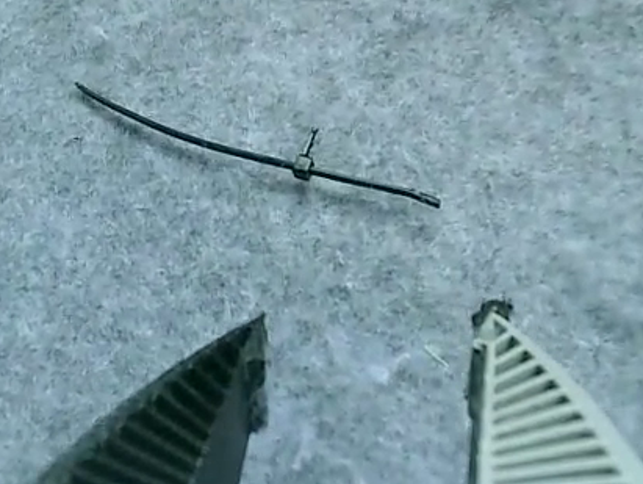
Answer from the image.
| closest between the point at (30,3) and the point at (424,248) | The point at (424,248). |
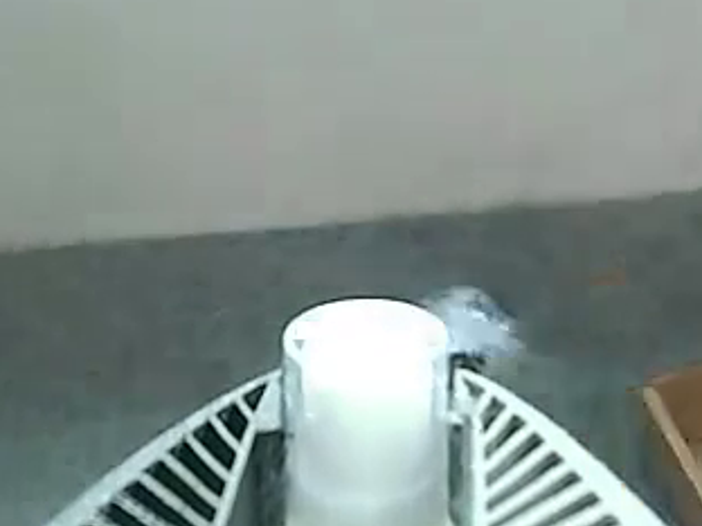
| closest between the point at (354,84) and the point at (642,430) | The point at (642,430). |
